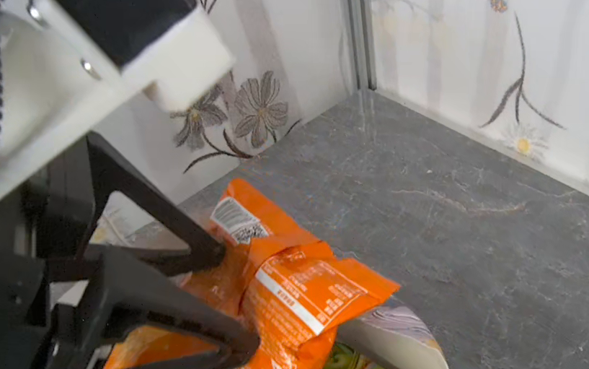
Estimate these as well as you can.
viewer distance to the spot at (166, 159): 74 centimetres.
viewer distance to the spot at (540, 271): 51 centimetres.
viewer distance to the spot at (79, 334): 16 centimetres.
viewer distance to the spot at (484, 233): 57 centimetres.
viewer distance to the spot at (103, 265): 16 centimetres.
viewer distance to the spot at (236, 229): 27 centimetres.
